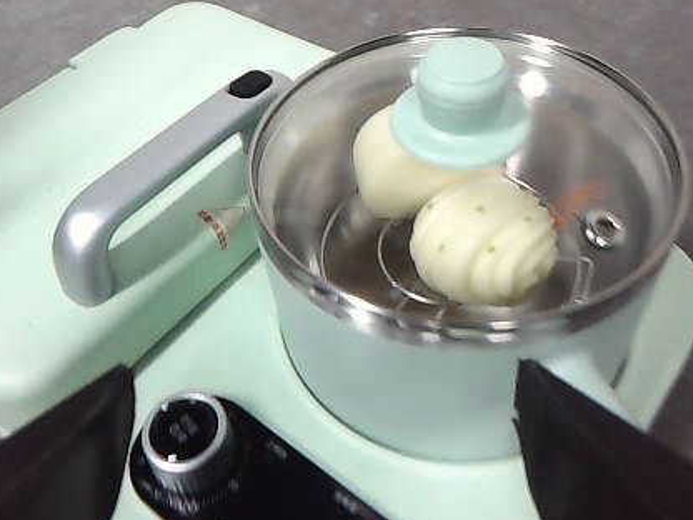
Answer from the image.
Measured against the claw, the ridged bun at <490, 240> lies right.
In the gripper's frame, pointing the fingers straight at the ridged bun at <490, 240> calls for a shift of 6.2 centimetres right and 4.0 centimetres down.
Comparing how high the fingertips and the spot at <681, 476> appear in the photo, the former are higher.
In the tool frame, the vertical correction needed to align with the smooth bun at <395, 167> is 2.6 centimetres down.
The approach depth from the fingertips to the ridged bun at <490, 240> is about 15.0 centimetres.
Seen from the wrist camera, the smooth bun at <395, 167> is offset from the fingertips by 3.1 centimetres right.
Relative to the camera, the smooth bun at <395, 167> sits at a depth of 31.3 centimetres.
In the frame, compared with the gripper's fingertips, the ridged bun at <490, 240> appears higher.
